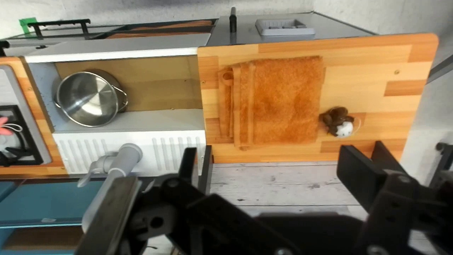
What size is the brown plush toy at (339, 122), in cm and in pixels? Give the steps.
Physical size ≈ 5.8 cm
Edges: (331, 108), (347, 136)
Apparent size = √((347 - 331)² + (136 - 108)²) = 32 px
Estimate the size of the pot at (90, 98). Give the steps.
Physical size ≈ 12.7 cm
Edges: (69, 118), (113, 76)
Apparent size = √((113 - 69)² + (118 - 76)²) = 61 px
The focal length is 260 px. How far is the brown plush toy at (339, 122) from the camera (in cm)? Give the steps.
Distance = focal length · physical size / apparent size = 260 · 5.8 / 32 = 47.1 cm
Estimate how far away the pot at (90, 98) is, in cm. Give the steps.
Distance = focal length · physical size / apparent size = 260 · 12.7 / 61 = 54.1 cm
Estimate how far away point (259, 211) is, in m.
0.42
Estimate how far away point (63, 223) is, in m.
0.43
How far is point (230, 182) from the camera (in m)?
0.49
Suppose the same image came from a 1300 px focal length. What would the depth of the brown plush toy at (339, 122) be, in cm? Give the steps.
Distance = focal length · physical size / apparent size = 1300 · 5.8 / 32 = 235.6 cm
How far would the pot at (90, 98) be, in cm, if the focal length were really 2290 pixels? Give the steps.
Distance = focal length · physical size / apparent size = 2290 · 12.7 / 61 = 476.8 cm
